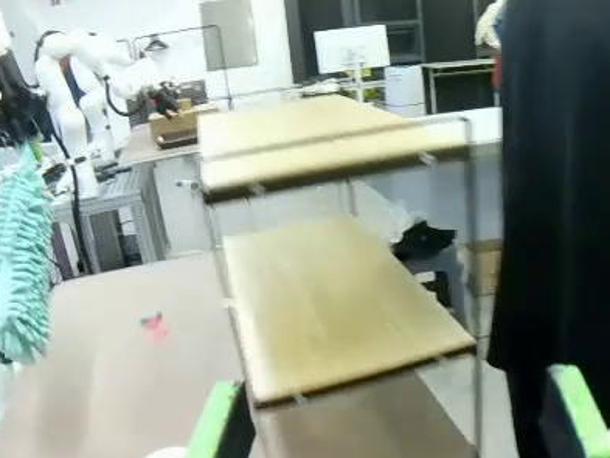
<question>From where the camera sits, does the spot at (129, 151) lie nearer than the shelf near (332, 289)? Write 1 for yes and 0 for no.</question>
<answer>0</answer>
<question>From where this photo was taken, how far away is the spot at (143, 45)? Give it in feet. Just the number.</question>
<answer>20.7</answer>
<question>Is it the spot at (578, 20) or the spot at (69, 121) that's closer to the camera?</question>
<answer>spot at (578, 20)</answer>
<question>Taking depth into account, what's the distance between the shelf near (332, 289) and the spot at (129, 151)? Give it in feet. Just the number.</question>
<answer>6.9</answer>
